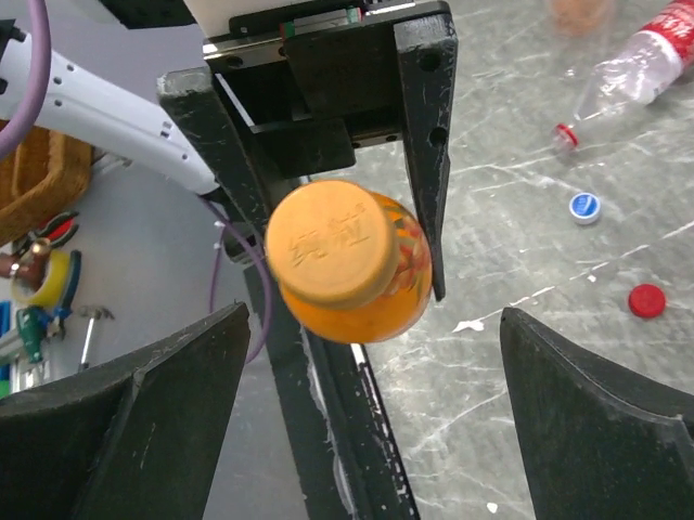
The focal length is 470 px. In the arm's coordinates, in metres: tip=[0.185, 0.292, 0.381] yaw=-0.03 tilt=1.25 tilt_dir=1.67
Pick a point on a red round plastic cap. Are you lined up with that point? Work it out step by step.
Red round plastic cap: pixel (647, 297)
Where the gripper would land if lowered vertically: (371, 316)
Offset right in the image ≈ 0.129 m
Offset up in the image ≈ 0.086 m
Image right, in the arm's axes = (cos(yaw), sin(yaw)) = (cos(-0.03), sin(-0.03)) = (1.000, -0.030)
Image up, in the arm's axes = (-sin(yaw), cos(yaw)) = (0.030, 1.000)
Move = offset right × image right + offset up × image up = 0.129 × (1.000, -0.030) + 0.086 × (0.030, 1.000) = (0.132, 0.082) m
Target = tip + move = (0.185, 0.292) + (0.132, 0.082) = (0.317, 0.374) m
Distance to move = √(0.132² + 0.082²) = 0.155 m
Lined up (within 0.02 m)? 0.155 ≥ 0.02, so no
